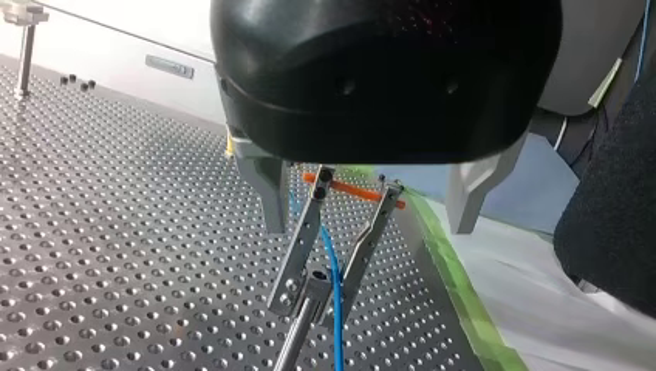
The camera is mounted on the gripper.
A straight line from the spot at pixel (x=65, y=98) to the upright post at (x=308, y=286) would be 0.611 m long.
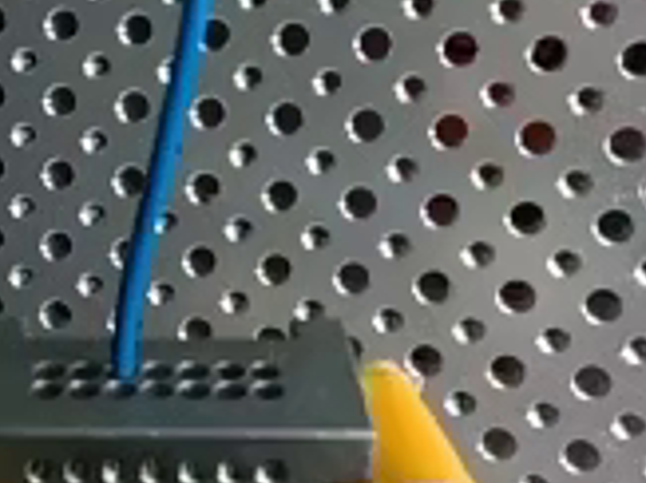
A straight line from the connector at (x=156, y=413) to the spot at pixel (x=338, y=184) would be 0.188 m long.
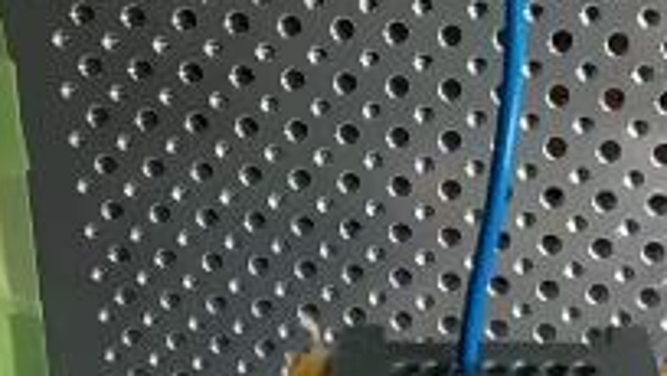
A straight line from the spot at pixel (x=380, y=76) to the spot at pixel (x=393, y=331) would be 0.109 m long.
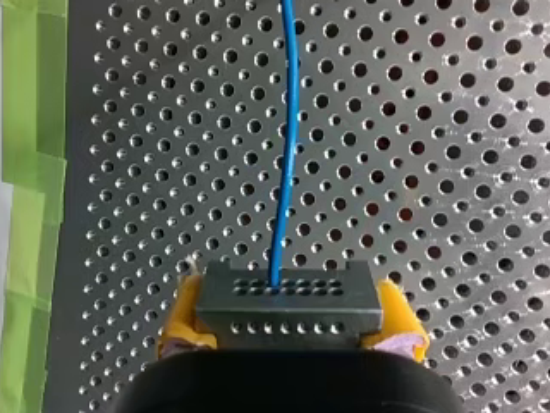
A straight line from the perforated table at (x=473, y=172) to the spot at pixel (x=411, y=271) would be 0.068 m long.
